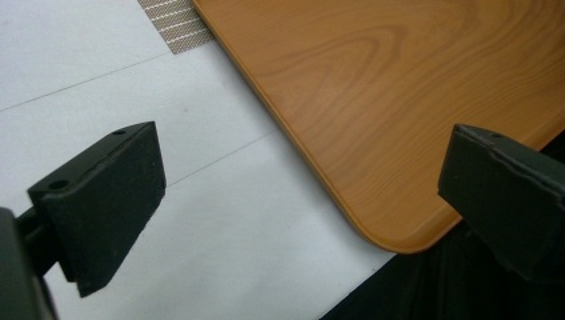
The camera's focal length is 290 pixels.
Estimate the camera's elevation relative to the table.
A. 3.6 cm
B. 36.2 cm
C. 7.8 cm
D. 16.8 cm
D

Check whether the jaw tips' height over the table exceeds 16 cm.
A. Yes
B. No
B

